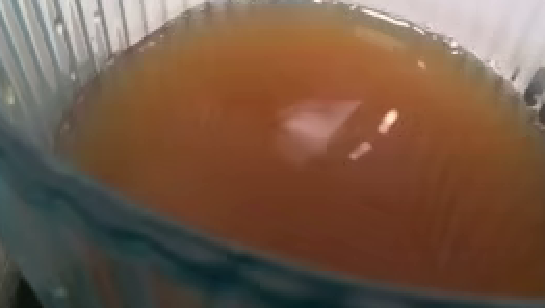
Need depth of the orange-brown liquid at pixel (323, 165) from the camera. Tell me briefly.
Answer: About 0.114 m.
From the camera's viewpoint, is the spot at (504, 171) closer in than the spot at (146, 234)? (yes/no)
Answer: no
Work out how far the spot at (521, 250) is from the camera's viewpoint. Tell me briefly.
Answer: 0.110 m, roughly.
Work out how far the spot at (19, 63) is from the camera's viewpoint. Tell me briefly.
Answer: Maybe 0.095 m.
